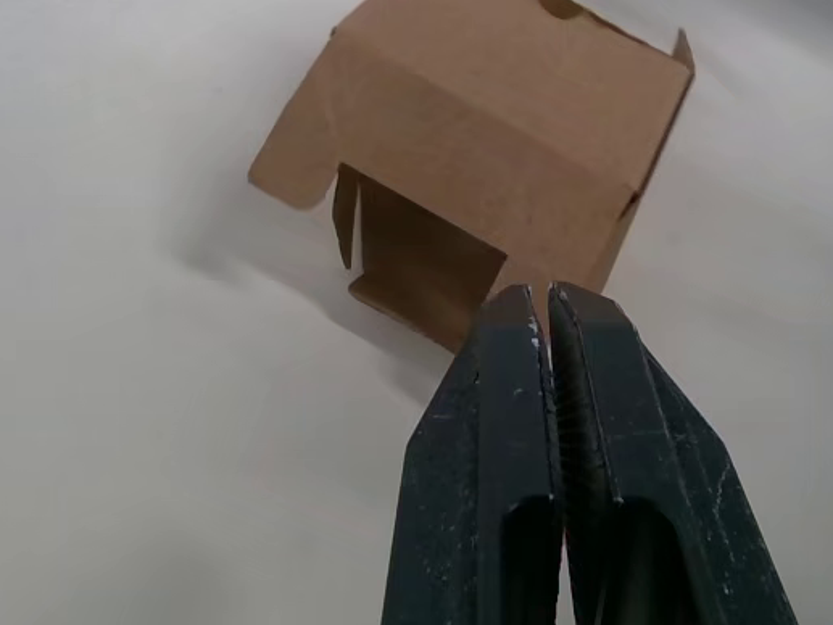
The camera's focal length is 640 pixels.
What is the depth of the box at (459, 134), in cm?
18.9
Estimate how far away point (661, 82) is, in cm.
21.2
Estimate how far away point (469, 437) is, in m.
0.065
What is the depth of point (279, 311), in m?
0.206
